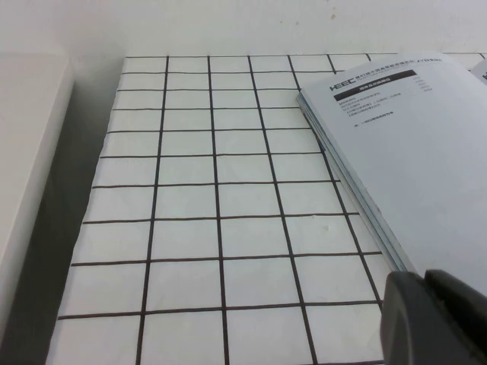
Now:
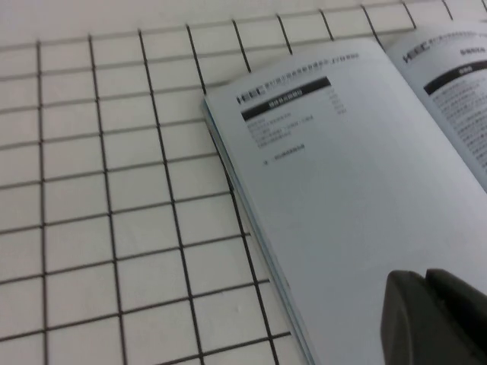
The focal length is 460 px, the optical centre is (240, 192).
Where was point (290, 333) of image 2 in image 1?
[380, 252]
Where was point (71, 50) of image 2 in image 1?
[193, 60]
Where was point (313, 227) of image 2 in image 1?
[401, 179]
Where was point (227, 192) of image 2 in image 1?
[319, 152]
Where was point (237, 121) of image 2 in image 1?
[329, 101]
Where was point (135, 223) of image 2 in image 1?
[236, 163]
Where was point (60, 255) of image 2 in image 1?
[171, 175]
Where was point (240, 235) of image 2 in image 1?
[330, 180]
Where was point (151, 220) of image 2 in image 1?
[250, 163]
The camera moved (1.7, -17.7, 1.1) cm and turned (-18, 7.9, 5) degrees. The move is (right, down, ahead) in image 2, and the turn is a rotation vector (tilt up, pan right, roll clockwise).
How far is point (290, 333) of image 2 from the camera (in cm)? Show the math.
Match in image 1: (380, 252)
Lens distortion: small
With the camera's turn undone = (380, 252) rotated by (18, -7.9, -5) degrees = (312, 97)
Disparity in y = 97 − 333 = -236 px
Pixels from centre = 97 − 192 = -95 px
Depth = (focal length × move down − pixels from centre × move ahead) ÷ disparity = (460 × (-17.7) − (-95) × 1.1) ÷ (-236) = (-8142 − (-104.5)) ÷ (-236) = -8037.5 ÷ (-236) = 34.1 cm
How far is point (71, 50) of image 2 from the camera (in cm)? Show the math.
Match in image 1: (193, 60)
Lens distortion: small
With the camera's turn undone = (193, 60) rotated by (18, -7.9, -5) degrees = (93, -116)
Disparity in y = -116 − 50 = -166 px
Pixels from centre = -116 − 192 = -308 px
Depth = (focal length × move down − pixels from centre × move ahead) ÷ disparity = (460 × (-17.7) − (-308) × 1.1) ÷ (-166) = (-8142 − (-338.8)) ÷ (-166) = -7803.2 ÷ (-166) = 47.0 cm
